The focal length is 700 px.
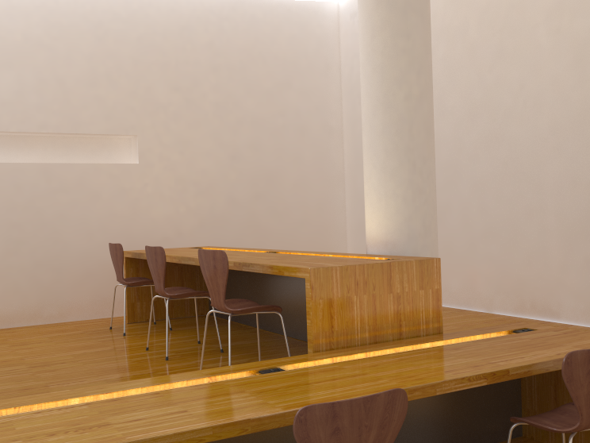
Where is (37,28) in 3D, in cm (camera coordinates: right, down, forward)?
(-219, -165, 612)

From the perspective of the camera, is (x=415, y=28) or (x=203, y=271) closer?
(x=203, y=271)

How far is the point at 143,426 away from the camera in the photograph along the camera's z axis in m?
2.12

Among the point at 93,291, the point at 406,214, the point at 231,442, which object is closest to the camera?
the point at 231,442

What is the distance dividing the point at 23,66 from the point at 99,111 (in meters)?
0.71

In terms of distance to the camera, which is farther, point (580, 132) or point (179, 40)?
point (179, 40)

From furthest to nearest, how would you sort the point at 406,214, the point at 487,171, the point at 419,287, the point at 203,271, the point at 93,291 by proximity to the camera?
the point at 93,291 → the point at 487,171 → the point at 406,214 → the point at 203,271 → the point at 419,287

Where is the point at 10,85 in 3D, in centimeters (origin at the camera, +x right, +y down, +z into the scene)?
(-238, -114, 601)

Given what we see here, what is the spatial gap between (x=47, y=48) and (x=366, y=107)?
3370 millimetres

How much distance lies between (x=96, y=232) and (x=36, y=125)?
1.04 metres

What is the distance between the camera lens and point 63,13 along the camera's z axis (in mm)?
6214

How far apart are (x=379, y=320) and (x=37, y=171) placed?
153 inches

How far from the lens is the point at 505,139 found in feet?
18.0

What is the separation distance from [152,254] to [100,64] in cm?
263

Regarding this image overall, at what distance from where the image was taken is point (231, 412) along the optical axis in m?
2.23

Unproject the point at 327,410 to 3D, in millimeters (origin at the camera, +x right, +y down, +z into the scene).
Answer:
(90, 527, 1949)

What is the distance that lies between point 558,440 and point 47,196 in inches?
179

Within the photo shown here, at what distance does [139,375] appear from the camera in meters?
3.91

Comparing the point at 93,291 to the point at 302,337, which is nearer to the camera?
the point at 302,337

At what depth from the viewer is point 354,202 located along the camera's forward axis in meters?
7.43

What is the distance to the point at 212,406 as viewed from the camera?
90.7 inches

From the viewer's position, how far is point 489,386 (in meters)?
3.60

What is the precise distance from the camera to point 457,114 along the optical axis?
596 centimetres
